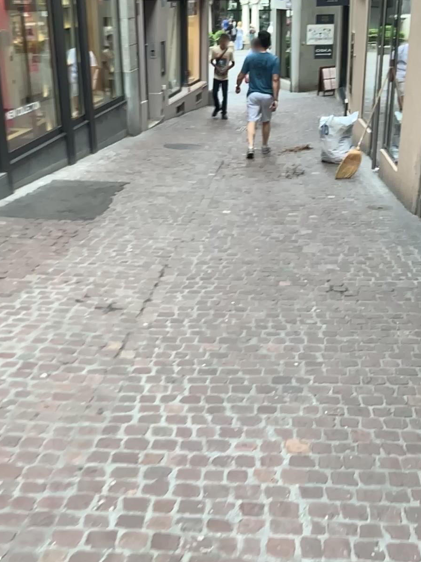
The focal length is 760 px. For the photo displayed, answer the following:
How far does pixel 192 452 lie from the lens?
302cm

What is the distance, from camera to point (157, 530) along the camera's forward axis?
2.52 m

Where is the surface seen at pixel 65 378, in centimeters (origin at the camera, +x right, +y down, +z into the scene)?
(-71, 48, 373)

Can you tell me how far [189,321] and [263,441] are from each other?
4.86ft

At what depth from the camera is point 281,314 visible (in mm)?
4514

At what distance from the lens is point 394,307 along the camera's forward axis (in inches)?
178

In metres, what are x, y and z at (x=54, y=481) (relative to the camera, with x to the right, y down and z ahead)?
(-0.58, 0.75, 2.83)

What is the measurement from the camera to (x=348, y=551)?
7.85ft

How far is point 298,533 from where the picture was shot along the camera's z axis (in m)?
2.48

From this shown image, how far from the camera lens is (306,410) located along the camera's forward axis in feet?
10.9

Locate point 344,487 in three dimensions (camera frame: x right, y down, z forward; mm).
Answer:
(485, 745, 2731)

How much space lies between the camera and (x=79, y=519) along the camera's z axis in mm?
2587

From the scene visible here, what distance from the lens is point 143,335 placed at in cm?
426
